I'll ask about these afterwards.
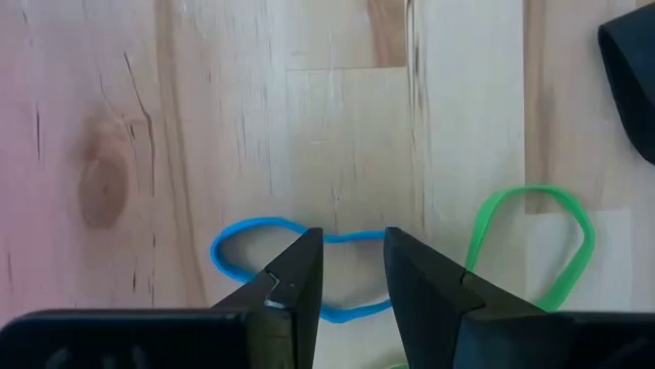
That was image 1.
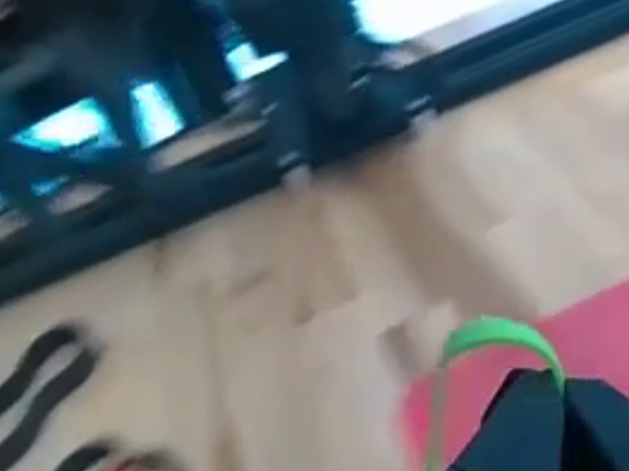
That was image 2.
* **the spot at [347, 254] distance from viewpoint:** 0.523 m.
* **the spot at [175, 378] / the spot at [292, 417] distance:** 0.097 m.
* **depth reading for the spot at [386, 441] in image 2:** 0.378 m.
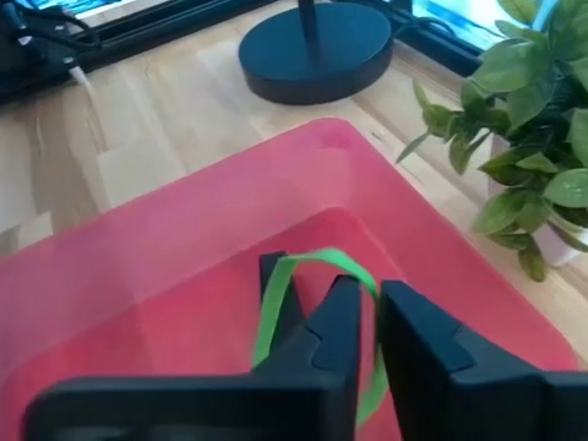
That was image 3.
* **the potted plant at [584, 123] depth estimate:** 0.127 m.
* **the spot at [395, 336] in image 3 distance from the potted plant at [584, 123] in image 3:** 0.108 m.
